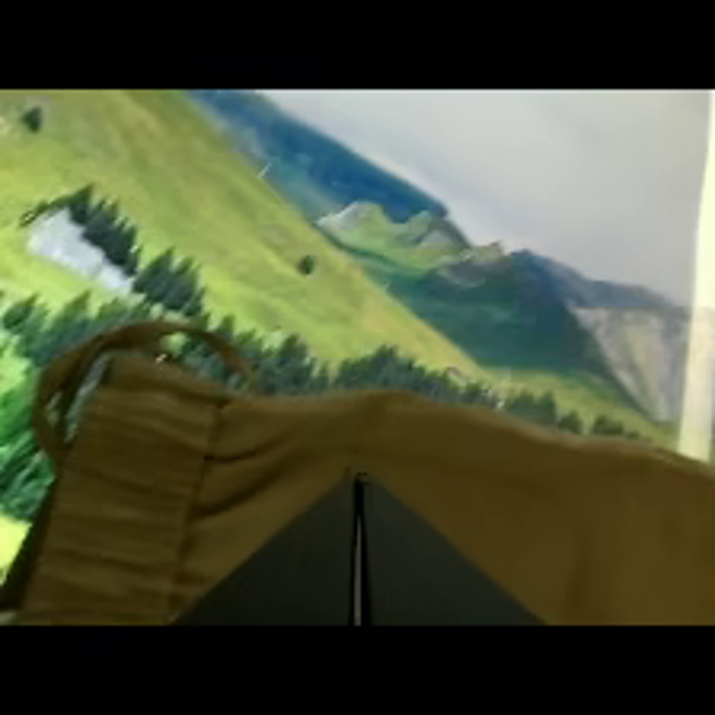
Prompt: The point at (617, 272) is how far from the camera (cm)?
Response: ~58.7 centimetres.

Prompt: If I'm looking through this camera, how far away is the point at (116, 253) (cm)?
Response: ~43.3 centimetres.

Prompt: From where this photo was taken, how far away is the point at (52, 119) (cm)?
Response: ~44.7 centimetres.

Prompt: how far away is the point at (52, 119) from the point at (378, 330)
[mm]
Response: ~230 millimetres.

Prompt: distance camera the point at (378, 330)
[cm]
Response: ~48.6 centimetres.

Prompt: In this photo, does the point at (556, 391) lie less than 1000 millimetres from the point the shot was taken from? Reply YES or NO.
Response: YES.

